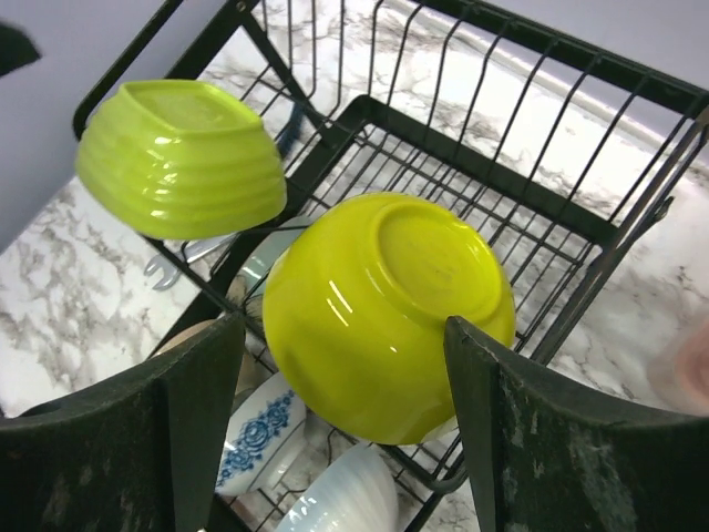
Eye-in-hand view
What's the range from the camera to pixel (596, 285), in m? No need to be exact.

0.18 meters

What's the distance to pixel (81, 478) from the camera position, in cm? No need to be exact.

6 centimeters

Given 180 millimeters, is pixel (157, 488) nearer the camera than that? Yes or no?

yes

